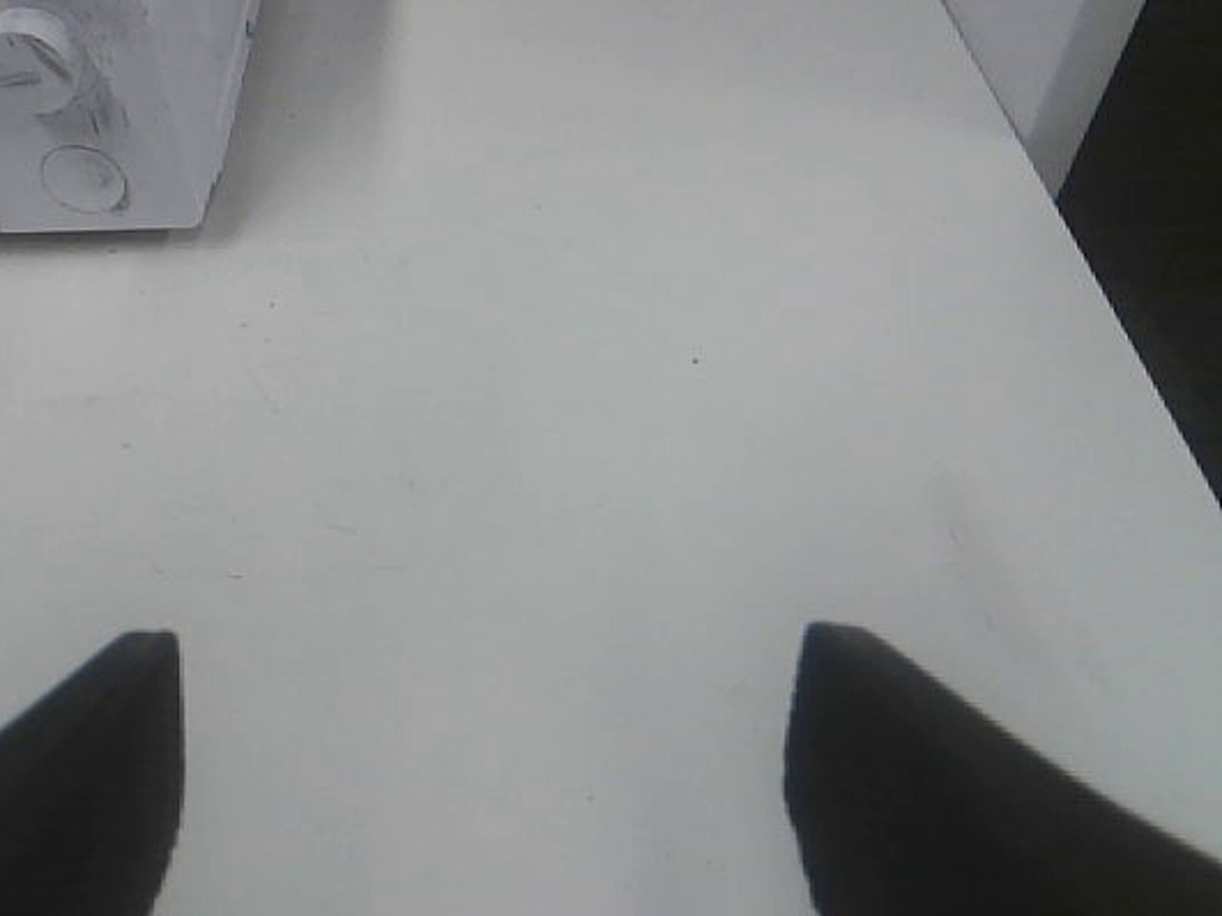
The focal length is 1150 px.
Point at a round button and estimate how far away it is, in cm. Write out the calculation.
Pixel: (83, 178)
Edges: (42, 179), (125, 179)
Apparent size = 125 − 42 = 83 px
Physical size ≈ 3.5 cm
Depth = focal length × physical size / apparent size = 1150 × 3.5 / 83 = 48.5 cm
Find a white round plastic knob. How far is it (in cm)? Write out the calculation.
Pixel: (33, 63)
Edges: (11, 105), (55, 16)
Apparent size = √((55 − 11)² + (105 − 16)²) = 99 px
Physical size ≈ 3.9 cm
Depth = focal length × physical size / apparent size = 1150 × 3.9 / 99 = 45.3 cm
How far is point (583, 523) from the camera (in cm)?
43.1
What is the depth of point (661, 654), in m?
0.394
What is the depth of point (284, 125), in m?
0.602
